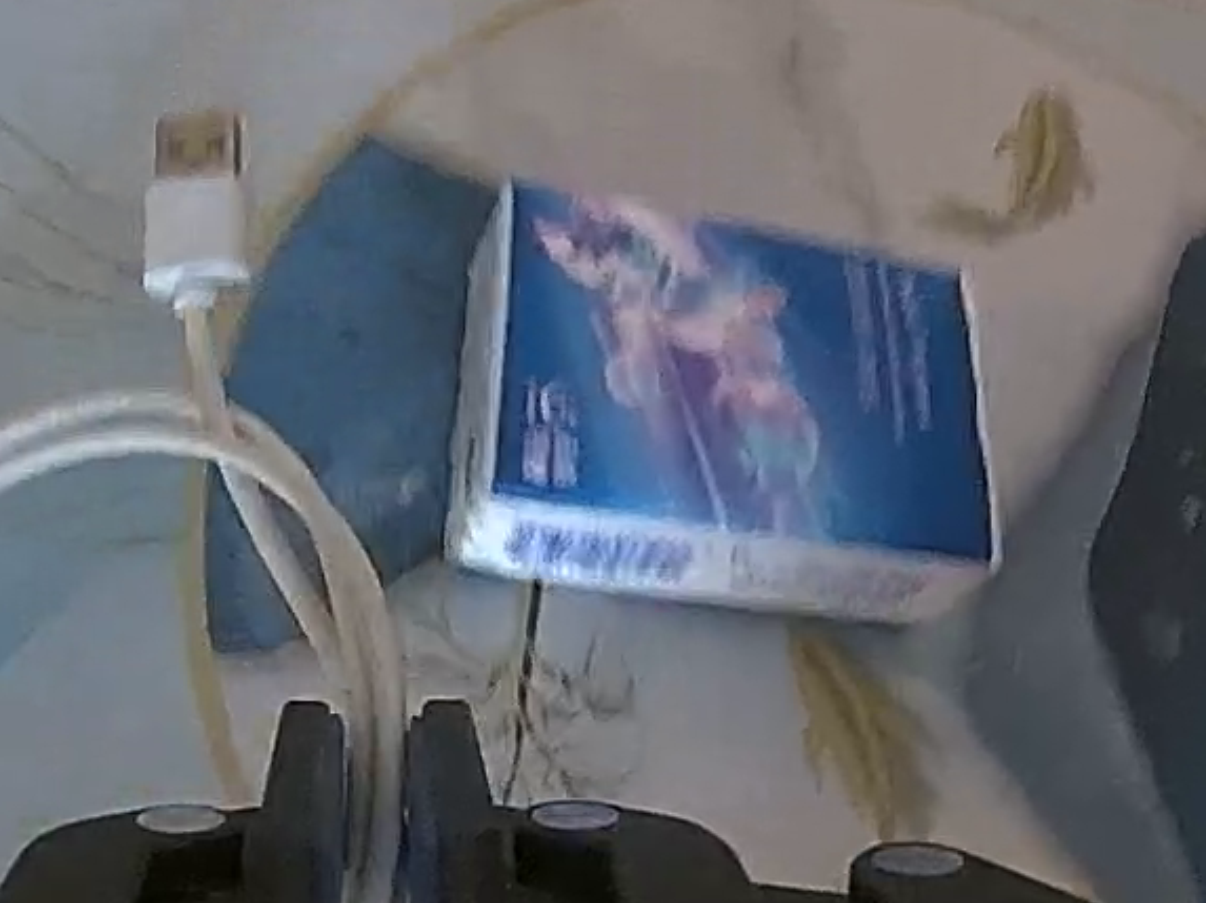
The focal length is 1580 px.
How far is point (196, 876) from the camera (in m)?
0.100
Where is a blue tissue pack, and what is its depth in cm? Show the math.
Pixel: (720, 436)
Edge pixels: (707, 605), (757, 225)
Size in pixels = √((757 - 707)² + (605 - 225)²) = 383 px
Physical size ≈ 5.5 cm
Distance = focal length × physical size / size in pixels = 1580 × 5.5 / 383 = 22.7 cm
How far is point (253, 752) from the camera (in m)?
0.207
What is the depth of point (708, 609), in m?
0.227
